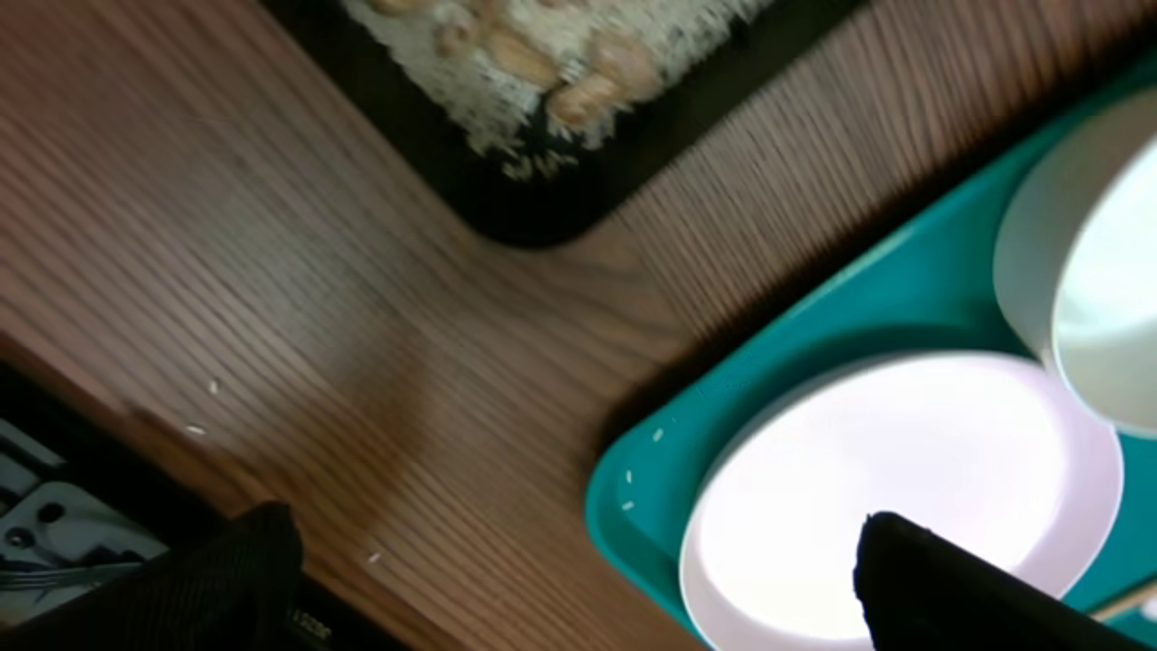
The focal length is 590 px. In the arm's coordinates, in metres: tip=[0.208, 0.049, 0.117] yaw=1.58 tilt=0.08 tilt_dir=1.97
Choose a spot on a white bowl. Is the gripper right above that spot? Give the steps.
White bowl: at (950, 440)
Spot straight below the gripper: (552, 277)
Offset right in the picture ≈ 0.170 m
Offset up in the picture ≈ -0.077 m
Picture right, in the arm's axes = (cos(yaw), sin(yaw)) = (cos(1.58), sin(1.58)) = (-0.009, 1.000)
Picture up, in the arm's axes = (-sin(yaw), cos(yaw)) = (-1.000, -0.009)
Move = offset right × picture right + offset up × picture up = 0.170 × (-0.009, 1.000) + (-0.077) × (-1.000, -0.009) = (0.075, 0.171) m
New position = tip + move = (0.208, 0.049) + (0.075, 0.171) = (0.283, 0.220) m
Distance to move = √(0.075² + 0.171²) = 0.187 m
Lined up (within 0.02 m)? 0.187 ≥ 0.02, so no
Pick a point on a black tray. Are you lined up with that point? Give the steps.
Black tray: at (536, 214)
Spot straight below the gripper: (552, 277)
Offset right in the picture ≈ -0.006 m
Offset up in the picture ≈ 0.024 m
Picture right, in the arm's axes = (cos(yaw), sin(yaw)) = (cos(1.58), sin(1.58)) = (-0.009, 1.000)
Picture up, in the arm's axes = (-sin(yaw), cos(yaw)) = (-1.000, -0.009)
Move = offset right × picture right + offset up × picture up = -0.006 × (-0.009, 1.000) + 0.024 × (-1.000, -0.009) = (-0.024, -0.006) m
New position = tip + move = (0.208, 0.049) + (-0.024, -0.006) = (0.184, 0.043) m
Distance to move = √((-0.024)² + (-0.006)²) = 0.025 m
Lined up (within 0.02 m)? 0.025 ≥ 0.02, so no
